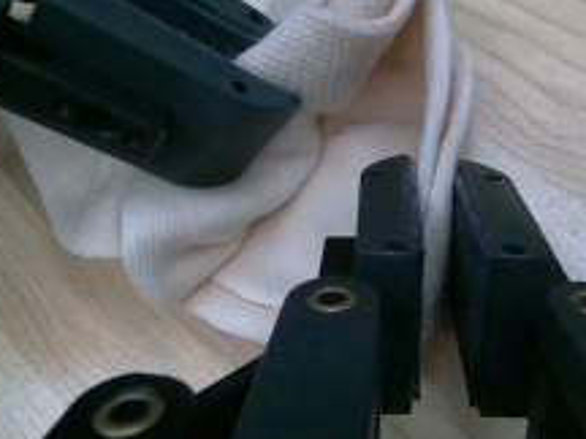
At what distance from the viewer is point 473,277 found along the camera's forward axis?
0.07 meters

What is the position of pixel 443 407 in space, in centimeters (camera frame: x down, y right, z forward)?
(3.2, 2.6, 9.9)

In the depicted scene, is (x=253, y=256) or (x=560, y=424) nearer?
(x=560, y=424)

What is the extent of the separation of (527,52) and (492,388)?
0.09 metres

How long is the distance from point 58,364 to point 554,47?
0.12 m

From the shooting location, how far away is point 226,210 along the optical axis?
10.0 centimetres

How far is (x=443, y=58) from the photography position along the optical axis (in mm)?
97

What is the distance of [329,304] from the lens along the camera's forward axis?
0.07 metres

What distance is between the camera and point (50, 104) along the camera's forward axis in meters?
0.08

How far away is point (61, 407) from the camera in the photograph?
11.6 cm

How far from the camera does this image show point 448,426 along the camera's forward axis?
9.8 centimetres

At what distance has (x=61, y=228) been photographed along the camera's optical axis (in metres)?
0.12

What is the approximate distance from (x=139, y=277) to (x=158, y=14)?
42mm

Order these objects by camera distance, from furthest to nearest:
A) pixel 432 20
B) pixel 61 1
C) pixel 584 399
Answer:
pixel 432 20
pixel 61 1
pixel 584 399

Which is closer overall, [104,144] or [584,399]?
[584,399]

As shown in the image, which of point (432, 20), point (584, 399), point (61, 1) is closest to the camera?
point (584, 399)

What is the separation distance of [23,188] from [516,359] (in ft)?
0.37

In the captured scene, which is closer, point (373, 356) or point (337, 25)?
point (373, 356)

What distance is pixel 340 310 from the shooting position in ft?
0.22

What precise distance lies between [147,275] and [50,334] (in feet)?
0.11

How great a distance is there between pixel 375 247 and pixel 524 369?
25mm

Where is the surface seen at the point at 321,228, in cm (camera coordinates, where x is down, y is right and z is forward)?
(0.2, 0.5, 10.4)

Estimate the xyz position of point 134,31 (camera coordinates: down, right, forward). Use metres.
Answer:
(-0.024, -0.020, 0.077)
